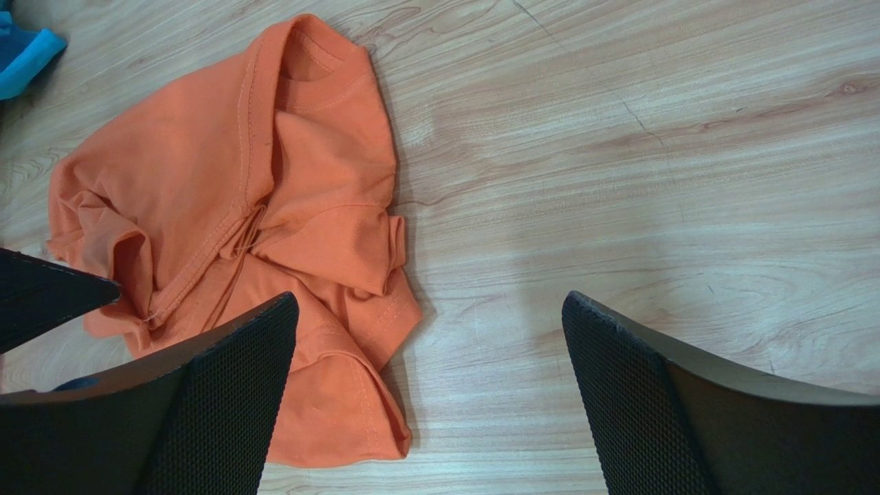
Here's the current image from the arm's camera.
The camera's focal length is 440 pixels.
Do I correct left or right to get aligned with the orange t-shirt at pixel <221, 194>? Left.
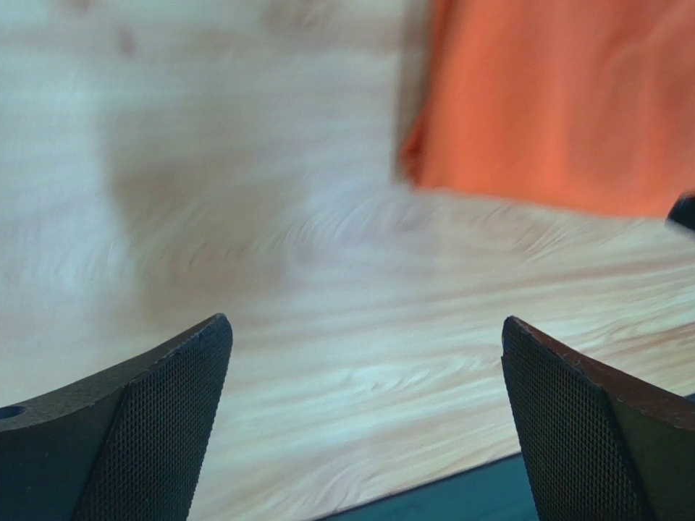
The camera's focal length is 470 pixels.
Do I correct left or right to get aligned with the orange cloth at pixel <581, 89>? Right.
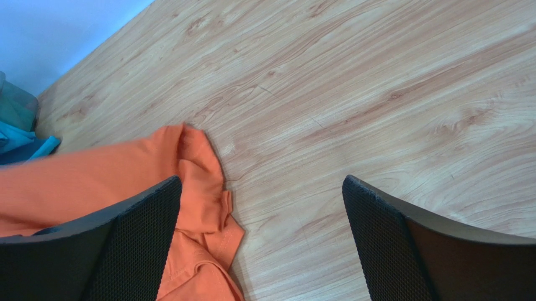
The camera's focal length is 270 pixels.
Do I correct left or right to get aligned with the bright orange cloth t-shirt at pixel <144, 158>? Left.
